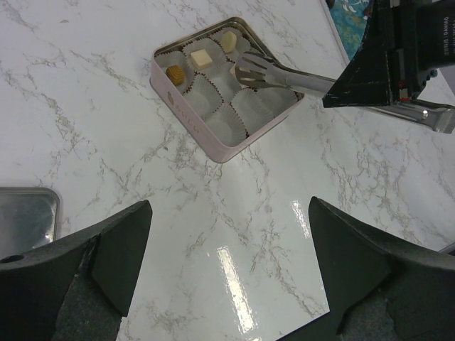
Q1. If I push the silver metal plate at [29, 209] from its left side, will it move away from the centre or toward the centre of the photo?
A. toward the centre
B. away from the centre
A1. A

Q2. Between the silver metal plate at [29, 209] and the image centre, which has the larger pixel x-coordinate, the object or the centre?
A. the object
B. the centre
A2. B

